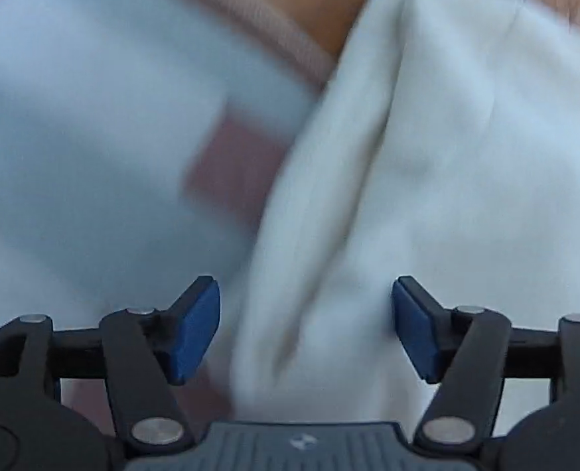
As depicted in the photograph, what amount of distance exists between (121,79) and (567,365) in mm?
190

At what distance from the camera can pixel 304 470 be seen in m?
0.06

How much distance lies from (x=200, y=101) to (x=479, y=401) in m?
0.17

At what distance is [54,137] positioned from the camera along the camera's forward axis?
175mm

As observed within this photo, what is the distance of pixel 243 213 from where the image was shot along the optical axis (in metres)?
0.20

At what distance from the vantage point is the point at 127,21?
19.8 centimetres

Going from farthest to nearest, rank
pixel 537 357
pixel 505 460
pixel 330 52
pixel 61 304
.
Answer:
pixel 330 52 → pixel 61 304 → pixel 537 357 → pixel 505 460

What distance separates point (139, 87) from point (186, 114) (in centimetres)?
2.4

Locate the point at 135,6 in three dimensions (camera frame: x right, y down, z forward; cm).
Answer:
(-7.2, -10.5, 20.2)

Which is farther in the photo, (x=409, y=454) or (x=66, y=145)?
(x=66, y=145)

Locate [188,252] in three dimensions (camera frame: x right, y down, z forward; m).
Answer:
(-0.039, 0.007, 0.189)

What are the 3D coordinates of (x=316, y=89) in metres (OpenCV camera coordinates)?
(0.013, -0.071, 0.232)

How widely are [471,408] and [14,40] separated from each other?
0.689 ft

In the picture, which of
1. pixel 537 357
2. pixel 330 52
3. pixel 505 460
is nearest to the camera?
pixel 505 460

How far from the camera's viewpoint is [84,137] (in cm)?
18.0

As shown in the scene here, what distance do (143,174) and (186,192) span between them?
19 millimetres

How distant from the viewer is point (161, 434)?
0.217 ft

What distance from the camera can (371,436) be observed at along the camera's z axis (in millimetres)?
66

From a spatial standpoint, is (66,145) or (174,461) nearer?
(174,461)

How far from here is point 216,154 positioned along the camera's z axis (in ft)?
0.67

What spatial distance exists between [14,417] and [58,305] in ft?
0.35

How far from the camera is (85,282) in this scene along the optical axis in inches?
6.68
